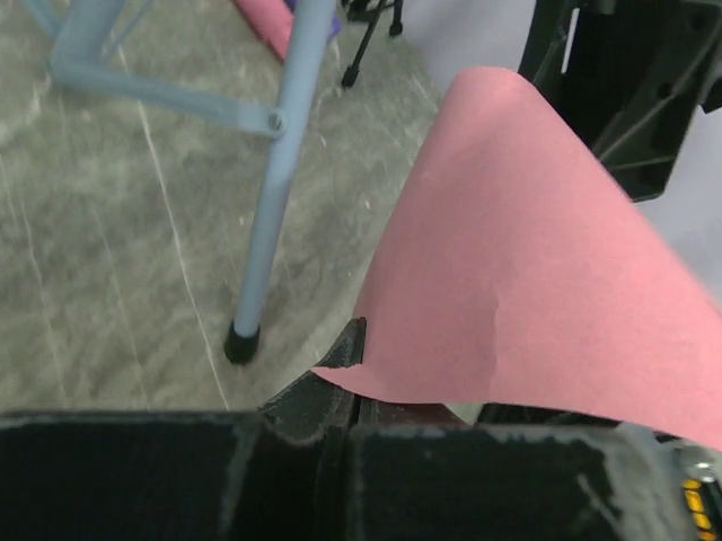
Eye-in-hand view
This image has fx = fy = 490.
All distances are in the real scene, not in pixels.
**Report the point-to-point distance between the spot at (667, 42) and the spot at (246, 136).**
10.9 in

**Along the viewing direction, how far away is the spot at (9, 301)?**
9.3 in

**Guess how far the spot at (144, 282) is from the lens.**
11.1 in

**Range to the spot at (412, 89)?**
22.7 in

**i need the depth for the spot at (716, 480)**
26.6 in

